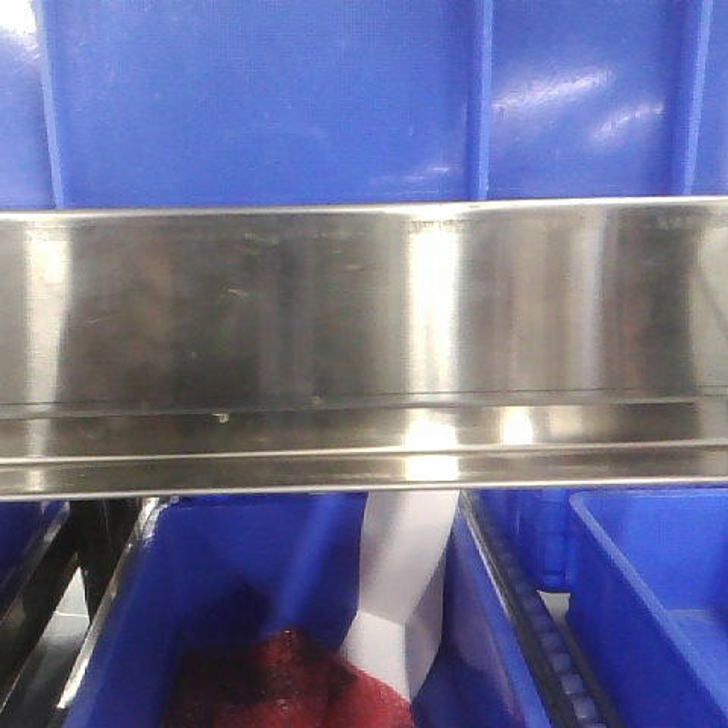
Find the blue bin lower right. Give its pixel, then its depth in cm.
(684, 598), 91.3 cm
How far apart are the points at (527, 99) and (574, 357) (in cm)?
8.7
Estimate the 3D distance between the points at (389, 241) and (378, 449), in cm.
8.9
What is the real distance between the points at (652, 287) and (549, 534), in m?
0.789
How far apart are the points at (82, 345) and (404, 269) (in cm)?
10.9
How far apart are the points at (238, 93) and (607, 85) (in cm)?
12.1
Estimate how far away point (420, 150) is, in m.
0.248
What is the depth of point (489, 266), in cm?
24.1
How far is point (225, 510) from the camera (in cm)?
86.5
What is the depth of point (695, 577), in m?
0.907
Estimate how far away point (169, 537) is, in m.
0.856
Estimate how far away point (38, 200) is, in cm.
24.9
